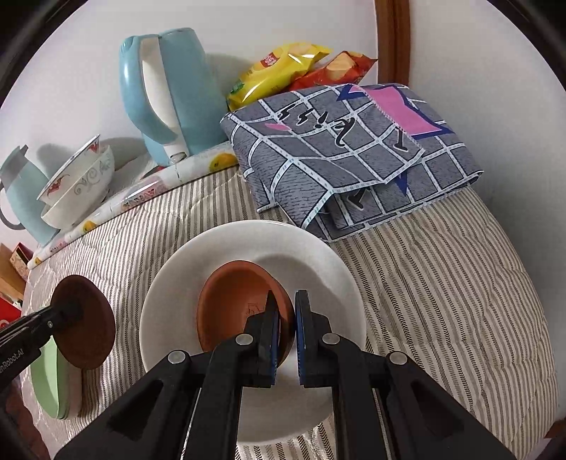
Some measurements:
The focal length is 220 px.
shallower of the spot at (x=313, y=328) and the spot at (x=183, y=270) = spot at (x=313, y=328)
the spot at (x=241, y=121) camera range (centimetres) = 19.4
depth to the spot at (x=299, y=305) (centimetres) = 10.1
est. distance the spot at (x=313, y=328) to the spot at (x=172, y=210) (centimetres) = 22.5
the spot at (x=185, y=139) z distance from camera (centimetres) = 24.4
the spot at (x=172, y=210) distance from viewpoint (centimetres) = 23.6
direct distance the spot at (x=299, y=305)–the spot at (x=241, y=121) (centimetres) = 18.5
